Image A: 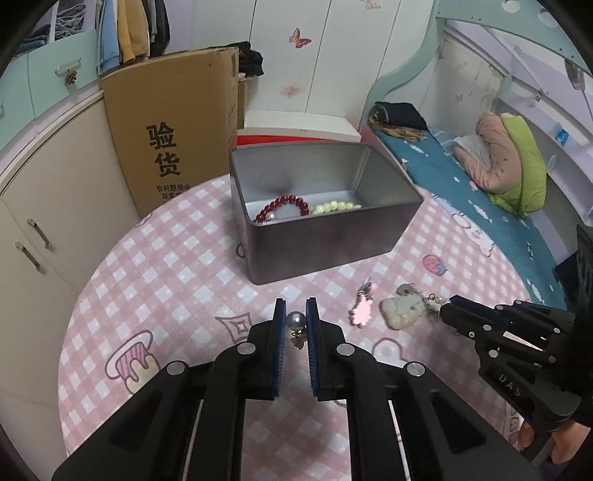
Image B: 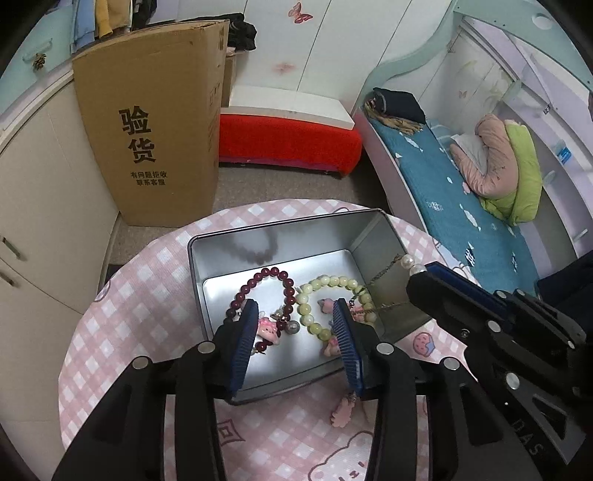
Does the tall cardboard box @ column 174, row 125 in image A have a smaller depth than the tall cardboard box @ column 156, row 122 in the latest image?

No.

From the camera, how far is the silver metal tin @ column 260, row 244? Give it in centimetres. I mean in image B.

15.7

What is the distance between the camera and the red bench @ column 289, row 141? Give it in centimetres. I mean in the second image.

107.7

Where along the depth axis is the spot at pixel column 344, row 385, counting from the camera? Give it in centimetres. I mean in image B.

16.3

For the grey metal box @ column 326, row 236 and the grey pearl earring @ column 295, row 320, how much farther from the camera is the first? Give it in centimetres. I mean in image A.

3.8

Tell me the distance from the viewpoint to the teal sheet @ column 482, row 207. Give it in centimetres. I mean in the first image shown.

90.3

